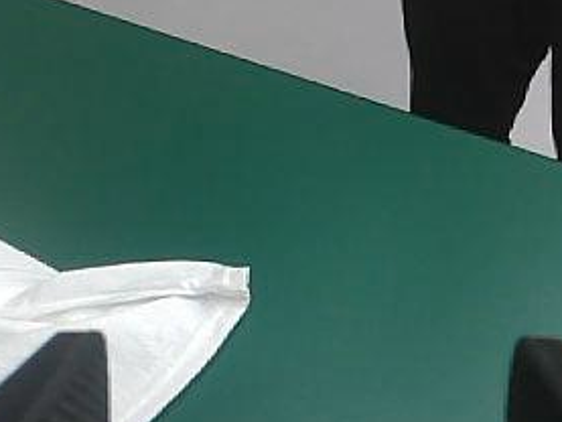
Comparing how far the spot at pixel (467, 15) and the spot at pixel (364, 43) are from the camera, the farther is the spot at pixel (364, 43).
The estimated depth of the spot at pixel (72, 408) from the camera is 10.4 centimeters.
Comparing the spot at pixel (558, 120) and the spot at pixel (153, 92), the smaller distance from the camera belongs to the spot at pixel (153, 92).
